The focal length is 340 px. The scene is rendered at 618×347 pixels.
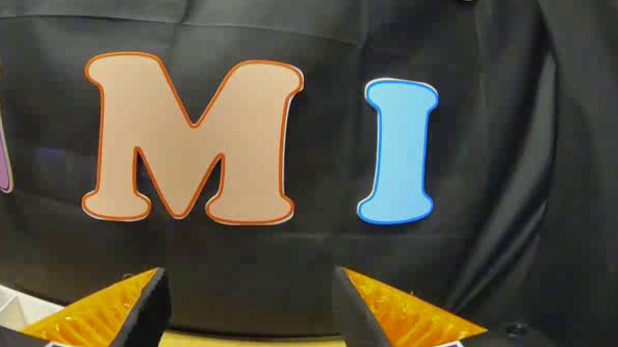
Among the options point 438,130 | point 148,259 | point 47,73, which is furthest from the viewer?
point 438,130

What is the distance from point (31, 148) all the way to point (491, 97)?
922 mm

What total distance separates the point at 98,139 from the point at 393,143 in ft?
1.678

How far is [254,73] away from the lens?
499 millimetres

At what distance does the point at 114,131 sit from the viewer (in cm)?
45.0

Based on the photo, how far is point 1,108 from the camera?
39.3cm

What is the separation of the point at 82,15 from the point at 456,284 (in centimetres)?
98.8

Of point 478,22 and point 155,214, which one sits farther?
point 478,22

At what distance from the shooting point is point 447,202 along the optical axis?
64.7 cm

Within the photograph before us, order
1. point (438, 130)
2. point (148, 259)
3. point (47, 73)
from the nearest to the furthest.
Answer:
point (47, 73), point (148, 259), point (438, 130)

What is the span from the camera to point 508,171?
679 mm

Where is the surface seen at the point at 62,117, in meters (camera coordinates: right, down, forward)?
(-0.398, -0.092, 0.428)

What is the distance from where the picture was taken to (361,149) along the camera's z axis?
58.5cm

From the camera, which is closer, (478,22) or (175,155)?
(175,155)

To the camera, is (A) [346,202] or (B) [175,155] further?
(A) [346,202]

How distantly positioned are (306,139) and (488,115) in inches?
16.51

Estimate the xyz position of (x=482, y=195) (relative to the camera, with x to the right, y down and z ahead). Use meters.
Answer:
(0.383, 0.066, 0.667)

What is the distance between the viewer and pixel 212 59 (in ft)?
1.567

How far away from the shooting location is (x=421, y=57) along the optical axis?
597 mm

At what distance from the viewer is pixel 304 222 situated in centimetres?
57.7

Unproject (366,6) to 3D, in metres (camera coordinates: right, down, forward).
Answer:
(0.120, -0.347, 0.547)

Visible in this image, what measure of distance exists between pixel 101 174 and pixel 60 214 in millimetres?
134

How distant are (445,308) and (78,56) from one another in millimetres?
975
